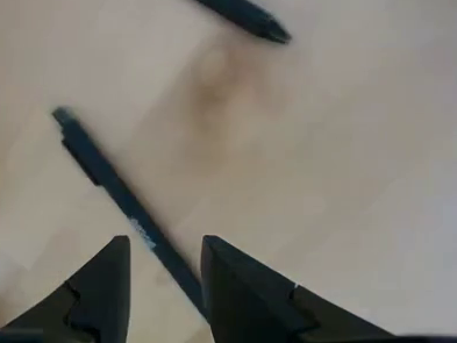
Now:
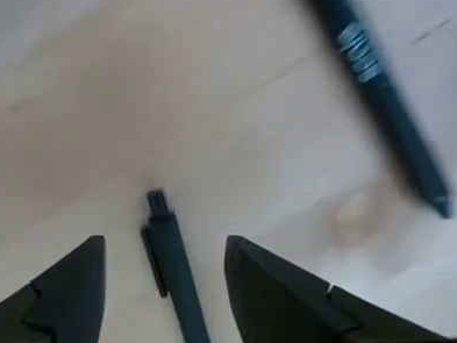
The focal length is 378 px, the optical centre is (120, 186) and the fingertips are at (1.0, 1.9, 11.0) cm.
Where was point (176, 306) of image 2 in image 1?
[109, 192]
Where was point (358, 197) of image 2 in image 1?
[213, 54]
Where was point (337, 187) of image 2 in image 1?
[192, 53]
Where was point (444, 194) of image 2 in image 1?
[267, 17]
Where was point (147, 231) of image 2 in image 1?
[66, 142]
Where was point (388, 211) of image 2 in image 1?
[241, 56]
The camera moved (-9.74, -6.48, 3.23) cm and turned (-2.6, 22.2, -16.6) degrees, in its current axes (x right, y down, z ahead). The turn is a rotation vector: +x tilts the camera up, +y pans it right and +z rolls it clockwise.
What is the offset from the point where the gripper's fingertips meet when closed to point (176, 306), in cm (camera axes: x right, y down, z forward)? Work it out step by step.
Match in image 1: (109, 192)
Lens distortion: small
Without the rotation = (109, 192) rotated by (2.6, -22.2, 16.6) degrees = (-44, 148)
Parallax in x = -44 - 176 = -220 px
Pixels from centre = -44 - 120 = -164 px
Depth = (focal length × move right - pixels from centre × move ahead) / parallax = (378 × (-9.74) - (-164) × 3.23) / (-220) = (-3681.72 - (-529.72)) / (-220) = -3152 / (-220) = 14.3 cm
Right of the camera = (x - centre x) × depth / focal length = (176 - 120) × 14.3 / 378 = 2.1 cm
Down from the camera = (y - centre y) × depth / focal length = (306 - 186) × 14.3 / 378 = 4.5 cm
Offset = (right, down, depth) - fingertips = (2.1, 4.5, 14.3) - (1.0, 1.9, 11.0) = (1.1, 2.6, 3.3) cm
If I closed now, would that point be between the fingertips? no
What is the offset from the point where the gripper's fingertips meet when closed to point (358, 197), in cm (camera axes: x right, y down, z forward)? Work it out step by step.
Match in image 1: (213, 54)
Lens distortion: small
Without the rotation = (213, 54) rotated by (2.6, -22.2, 16.6) degrees = (102, 50)
Parallax in x = 102 - 358 = -256 px
Pixels from centre = 102 - 120 = -18 px
Depth = (focal length × move right - pixels from centre × move ahead) / parallax = (378 × (-9.74) - (-18) × 3.23) / (-256) = (-3681.72 - (-58.14)) / (-256) = -3623.58 / (-256) = 14.2 cm
Right of the camera = (x - centre x) × depth / focal length = (358 - 120) × 14.2 / 378 = 8.9 cm
Down from the camera = (y - centre y) × depth / focal length = (197 - 186) × 14.2 / 378 = 0.4 cm
Offset = (right, down, depth) - fingertips = (8.9, 0.4, 14.2) - (1.0, 1.9, 11.0) = (7.9, -1.5, 3.2) cm
If I closed now, would that point be between the fingertips? no
